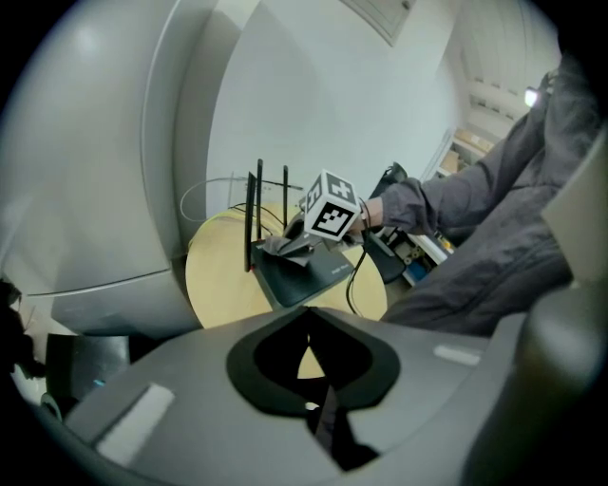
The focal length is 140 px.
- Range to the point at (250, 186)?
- approximately 0.19 metres
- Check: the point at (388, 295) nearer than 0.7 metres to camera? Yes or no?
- no
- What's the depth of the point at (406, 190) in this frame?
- approximately 0.22 metres
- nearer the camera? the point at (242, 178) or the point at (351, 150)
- the point at (242, 178)
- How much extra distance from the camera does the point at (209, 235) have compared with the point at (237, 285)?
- approximately 0.06 metres
